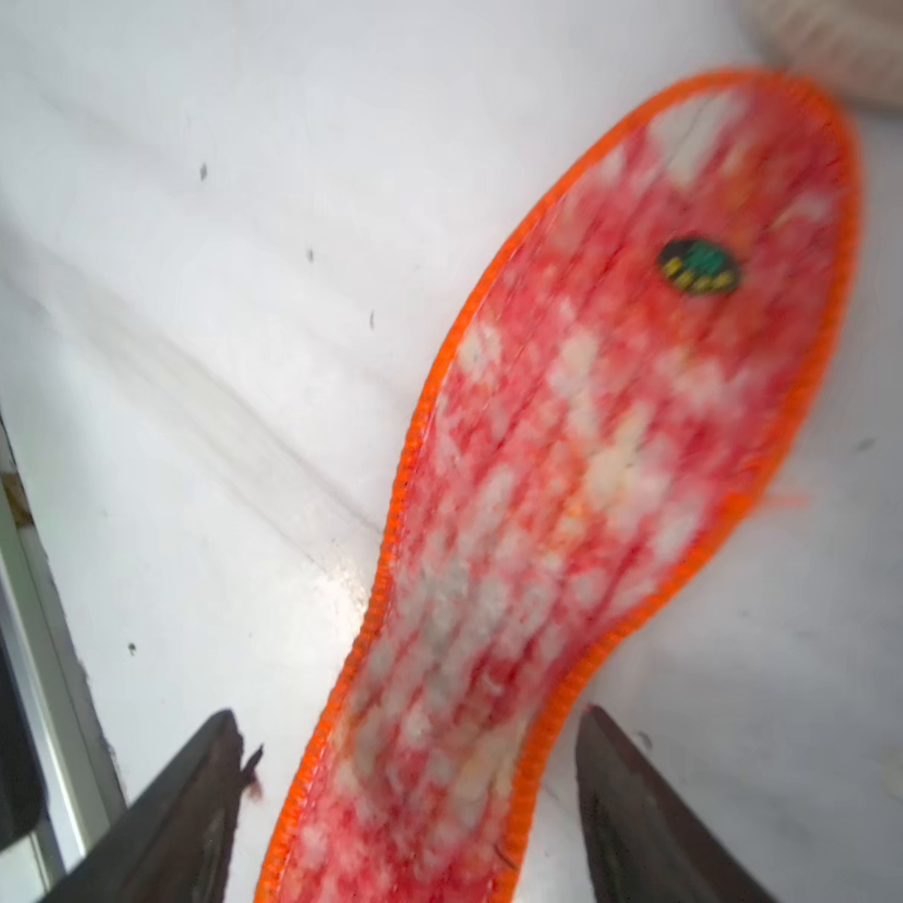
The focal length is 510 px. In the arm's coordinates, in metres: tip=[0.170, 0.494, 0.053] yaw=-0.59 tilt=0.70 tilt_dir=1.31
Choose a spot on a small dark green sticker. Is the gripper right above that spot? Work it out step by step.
Small dark green sticker: pixel (697, 265)
Where the gripper would land: (434, 705)
Error right in the picture ≈ 0.061 m
Error up in the picture ≈ 0.089 m
Picture right, in the arm's axes = (cos(yaw), sin(yaw)) = (cos(-0.59), sin(-0.59)) = (0.831, -0.556)
Picture up, in the arm's axes = (-sin(yaw), cos(yaw)) = (0.556, 0.831)
Move = error right * picture right + error up * picture up = 0.061 * (0.831, -0.556) + 0.089 * (0.556, 0.831) = (0.100, 0.040) m
Target = tip + move = (0.170, 0.494) + (0.100, 0.040) = (0.270, 0.534) m
Length of the move = sqrt(0.100^2 + 0.040^2) = 0.108 m
Lined up (within 0.02 m)? 0.108 >= 0.02, so no
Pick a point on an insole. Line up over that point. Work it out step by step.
Insole: pixel (632, 362)
Where the gripper would land: (434, 705)
Error right in the picture ≈ 0.046 m
Error up in the picture ≈ 0.071 m
Picture right, in the arm's axes = (cos(yaw), sin(yaw)) = (cos(-0.59), sin(-0.59)) = (0.831, -0.556)
Picture up, in the arm's axes = (-sin(yaw), cos(yaw)) = (0.556, 0.831)
Move = error right * picture right + error up * picture up = 0.046 * (0.831, -0.556) + 0.071 * (0.556, 0.831) = (0.078, 0.033) m
Target = tip + move = (0.170, 0.494) + (0.078, 0.033) = (0.248, 0.527) m
Length of the move = sqrt(0.078^2 + 0.033^2) = 0.085 m
Lined up already (within 0.02 m)? 0.085 >= 0.02, so no
